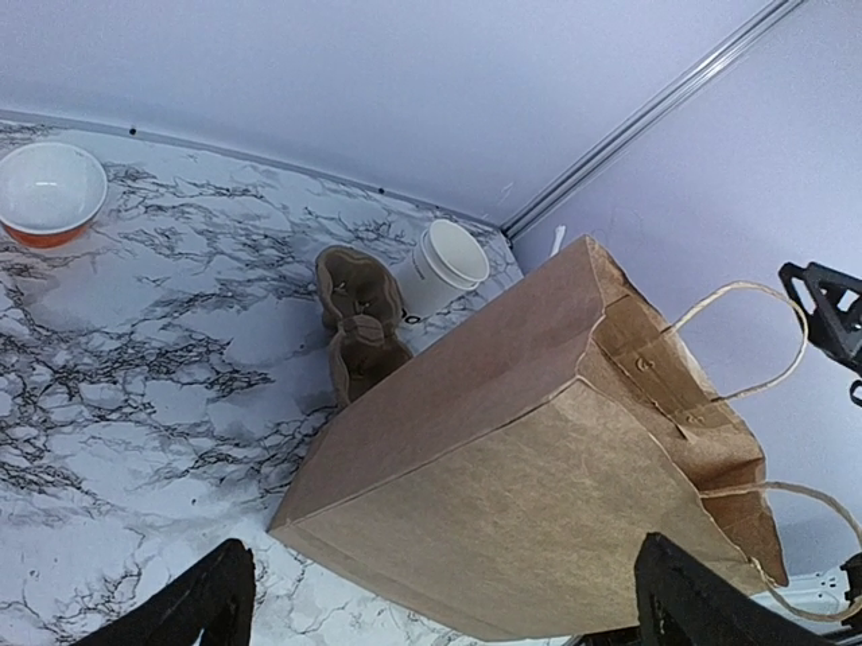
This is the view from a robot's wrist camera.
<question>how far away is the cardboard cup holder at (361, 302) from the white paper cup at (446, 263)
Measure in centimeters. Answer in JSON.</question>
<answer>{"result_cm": 11.8}</answer>
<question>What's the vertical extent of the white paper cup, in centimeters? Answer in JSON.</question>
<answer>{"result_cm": 12.6}</answer>
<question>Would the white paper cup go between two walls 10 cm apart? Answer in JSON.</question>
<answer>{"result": true}</answer>
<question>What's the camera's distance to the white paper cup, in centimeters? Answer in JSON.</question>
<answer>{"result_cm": 48.1}</answer>
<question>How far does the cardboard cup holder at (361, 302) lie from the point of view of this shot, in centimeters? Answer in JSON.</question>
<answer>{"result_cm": 53.2}</answer>
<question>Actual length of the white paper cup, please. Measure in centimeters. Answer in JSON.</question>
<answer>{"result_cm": 11.4}</answer>
